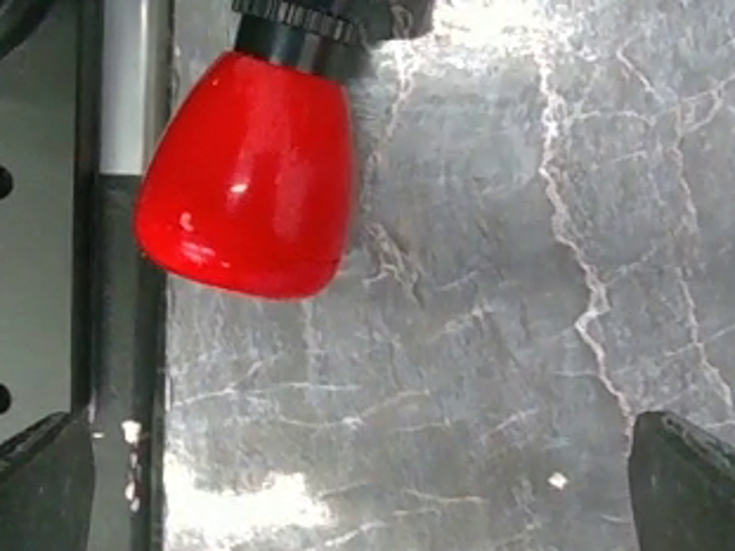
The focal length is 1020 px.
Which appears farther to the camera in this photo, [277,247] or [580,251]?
[580,251]

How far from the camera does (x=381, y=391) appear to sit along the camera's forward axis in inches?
7.69

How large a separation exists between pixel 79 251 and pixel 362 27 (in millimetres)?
66

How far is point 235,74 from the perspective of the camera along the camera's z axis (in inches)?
6.50

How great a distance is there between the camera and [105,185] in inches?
7.69

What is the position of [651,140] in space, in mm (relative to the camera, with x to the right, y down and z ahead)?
(52, -25, 188)

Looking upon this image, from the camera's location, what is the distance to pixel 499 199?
0.625 ft

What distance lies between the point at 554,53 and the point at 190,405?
0.313 feet

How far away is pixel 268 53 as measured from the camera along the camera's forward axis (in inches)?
6.52

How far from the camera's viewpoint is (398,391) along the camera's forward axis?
195mm

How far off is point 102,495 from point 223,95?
0.09 meters

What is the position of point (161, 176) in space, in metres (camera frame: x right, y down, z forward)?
(-0.033, -0.016, 0.167)

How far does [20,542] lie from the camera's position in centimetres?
11.5

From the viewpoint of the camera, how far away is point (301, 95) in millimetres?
165

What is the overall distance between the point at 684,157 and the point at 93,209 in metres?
0.11

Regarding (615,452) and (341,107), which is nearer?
(341,107)

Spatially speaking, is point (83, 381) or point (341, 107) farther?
point (83, 381)

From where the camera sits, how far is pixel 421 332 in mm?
194

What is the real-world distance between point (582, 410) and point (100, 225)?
98mm

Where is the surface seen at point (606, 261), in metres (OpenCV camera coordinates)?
(0.044, -0.003, 0.190)
